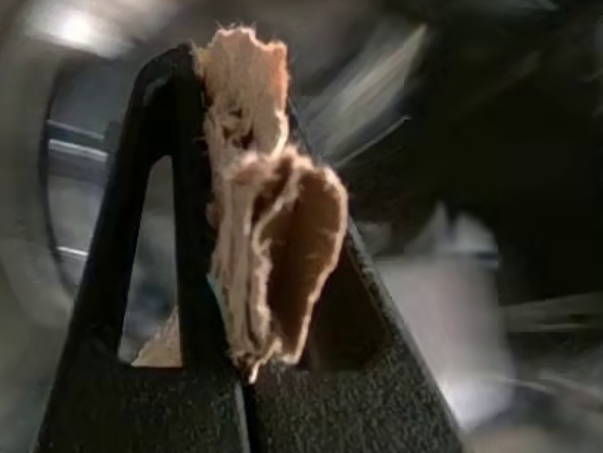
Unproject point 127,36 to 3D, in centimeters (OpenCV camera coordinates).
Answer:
(-12.6, -13.7, 68.1)

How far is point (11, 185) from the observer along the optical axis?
2.471 ft

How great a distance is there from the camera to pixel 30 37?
2.280 ft

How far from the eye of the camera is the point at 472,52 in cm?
60.7

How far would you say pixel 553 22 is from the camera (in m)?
0.593

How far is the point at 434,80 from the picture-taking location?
618 mm

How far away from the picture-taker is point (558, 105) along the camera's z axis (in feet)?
1.979

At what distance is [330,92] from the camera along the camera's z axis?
64.1 cm

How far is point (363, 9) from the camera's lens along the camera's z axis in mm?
629

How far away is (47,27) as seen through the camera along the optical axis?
2.263ft
